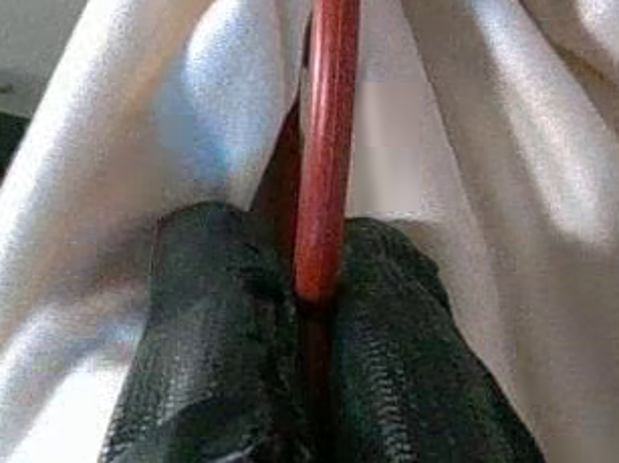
<question>Estimate depth: the spot at (x=97, y=107).</question>
<answer>9.4 cm</answer>
<question>What depth would a depth sensor at the camera report for the spot at (x=478, y=31)?</question>
<answer>12.7 cm</answer>
<question>Please tell me the depth of the spot at (x=515, y=319) as seen from the camera.</question>
<answer>11.1 cm</answer>
<question>Depth of the spot at (x=249, y=149) from the viewer?</question>
<answer>9.6 cm</answer>
<question>What's the depth to the spot at (x=170, y=180)?</question>
<answer>9.7 cm</answer>
<question>Tell me how far into the scene the spot at (x=535, y=226) sits, measured from the camera.</question>
<answer>11.9 cm</answer>
<question>what is distance of the spot at (x=561, y=190) to the camera</question>
<answer>12.1 cm</answer>
<question>Quick check: how far is the spot at (x=170, y=180) from the spot at (x=515, y=319)?</question>
<answer>4.9 cm</answer>
